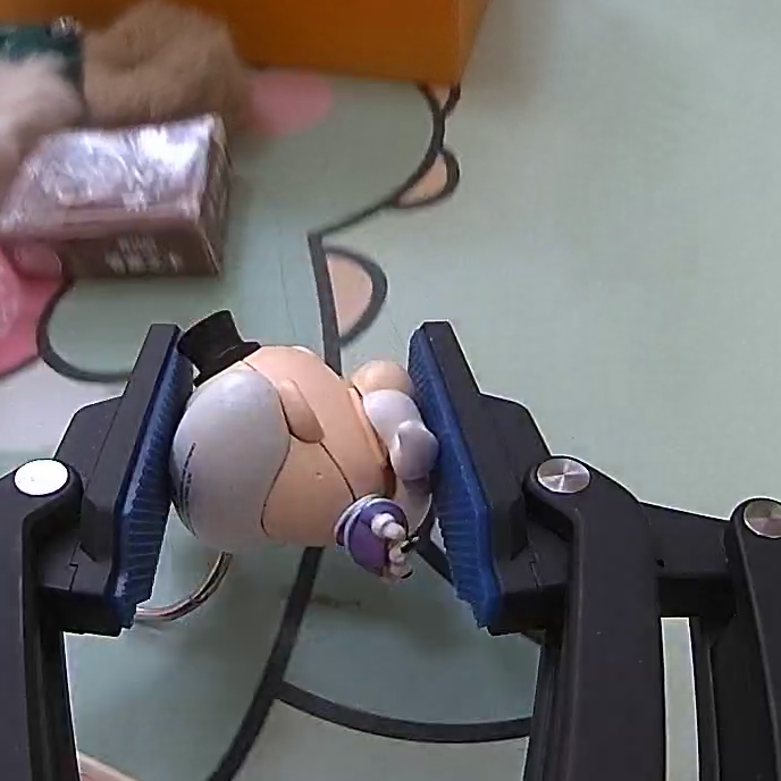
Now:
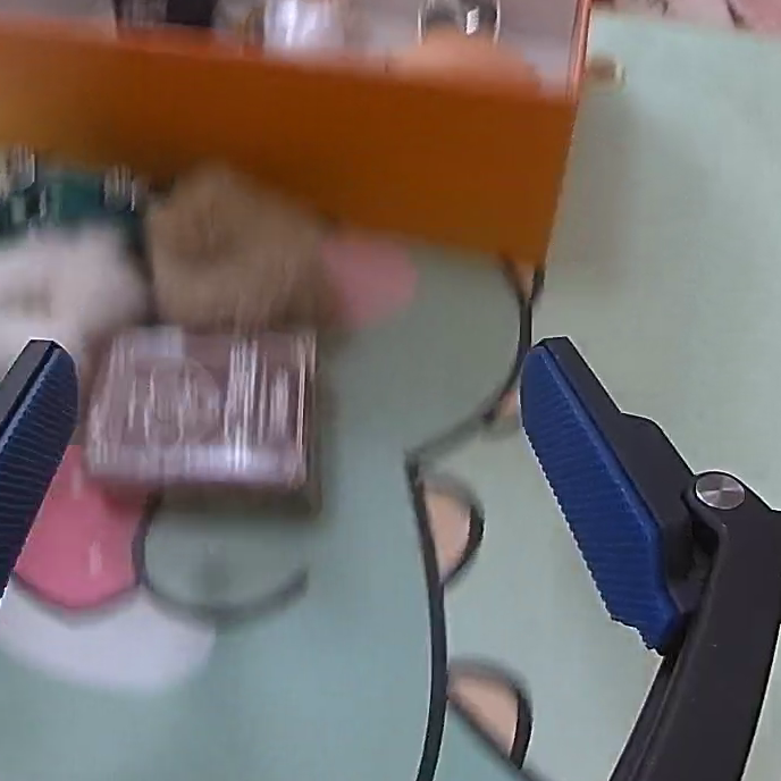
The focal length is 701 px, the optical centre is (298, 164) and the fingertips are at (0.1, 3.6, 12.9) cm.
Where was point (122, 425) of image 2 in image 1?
[36, 196]
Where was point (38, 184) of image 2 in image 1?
out of view
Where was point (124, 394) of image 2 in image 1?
[42, 174]
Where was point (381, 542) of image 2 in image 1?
[281, 301]
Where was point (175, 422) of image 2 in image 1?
[84, 188]
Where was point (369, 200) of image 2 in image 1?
[293, 37]
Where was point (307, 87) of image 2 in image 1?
out of view
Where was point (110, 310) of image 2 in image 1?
[41, 111]
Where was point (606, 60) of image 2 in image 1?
out of view
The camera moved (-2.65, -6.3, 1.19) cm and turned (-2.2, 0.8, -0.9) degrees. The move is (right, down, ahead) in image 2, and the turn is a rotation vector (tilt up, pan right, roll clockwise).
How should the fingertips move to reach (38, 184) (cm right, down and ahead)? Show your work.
Same point in image 1: out of view, so can't triangulate
Depth ≈ 21.5 cm
Right of the camera ≈ -8.4 cm
Down from the camera ≈ 0.7 cm
From the fingertips = (right, down, depth) - fingertips = (-8.4, 0.7, 21.5) - (0.1, 3.6, 12.9) = (-8.5, -2.9, 8.6) cm
If I closed now, would that point be between the fingertips? no
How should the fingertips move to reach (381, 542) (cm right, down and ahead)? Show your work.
Same point in image 1: (281, 301)
Lens distortion: too large to triangulate
Depth ≈ 14.8 cm
Right of the camera ≈ 2.0 cm
Down from the camera ≈ 9.0 cm
From the fingertips = (right, down, depth) - fingertips = (2.0, 9.0, 14.8) - (0.1, 3.6, 12.9) = (1.9, 5.4, 1.9) cm
If I closed now, would that point be between the fingertips? no
